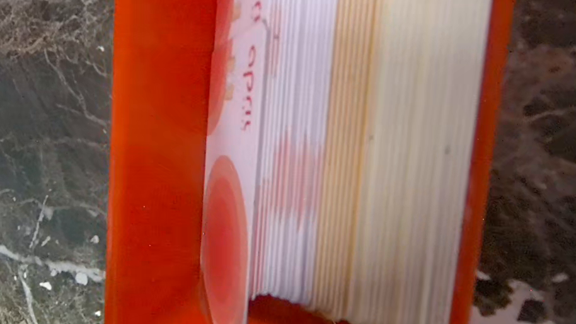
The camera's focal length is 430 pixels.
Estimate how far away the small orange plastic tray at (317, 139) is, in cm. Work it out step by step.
Physical size ≈ 9.5 cm
Opposite edges: (112, 116), (490, 160)
Size in the image = √((490 − 112)² + (160 − 116)²) = 381 px
Depth = focal length × physical size ÷ size in the image = 430 × 9.5 ÷ 381 = 10.7 cm
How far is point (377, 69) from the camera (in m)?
0.09
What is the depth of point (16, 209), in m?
0.22
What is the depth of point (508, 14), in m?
0.07
